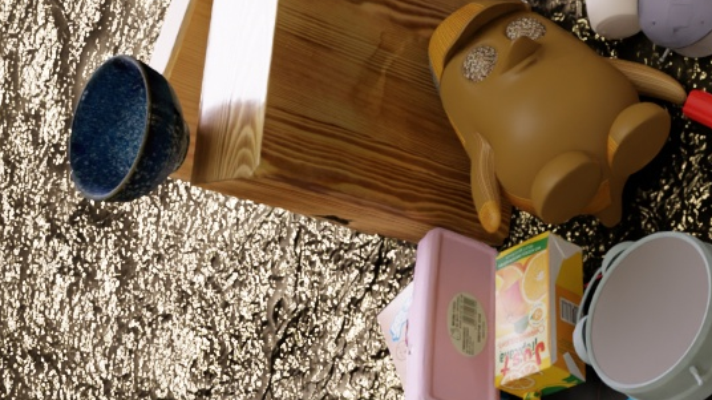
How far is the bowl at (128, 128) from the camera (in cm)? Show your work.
Endpoints: (128, 55), (128, 201)
Actual span ≈ 11.4 cm
Span in the image = 201 − 55 = 146 px
Focal length ≈ 1220 px
Depth = focal length × actual span / span in the image = 1220 × 11.4 / 146 = 95.3 cm
